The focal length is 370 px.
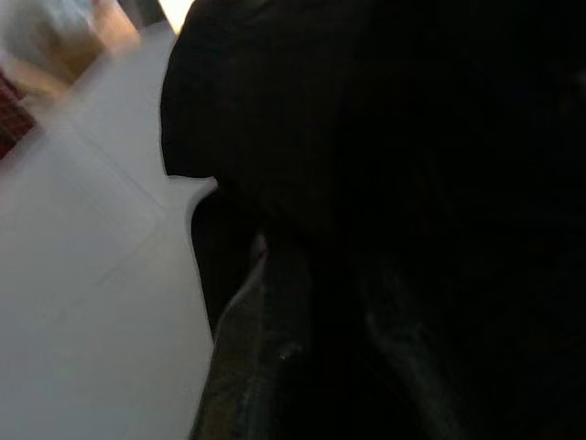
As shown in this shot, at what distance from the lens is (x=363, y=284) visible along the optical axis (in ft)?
0.203

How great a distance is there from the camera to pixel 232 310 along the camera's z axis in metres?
0.061
